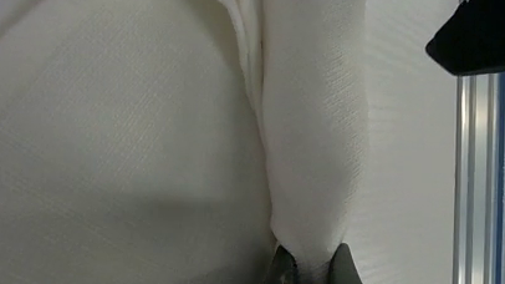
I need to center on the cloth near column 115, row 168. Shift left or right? left
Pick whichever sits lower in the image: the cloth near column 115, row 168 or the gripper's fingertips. the gripper's fingertips
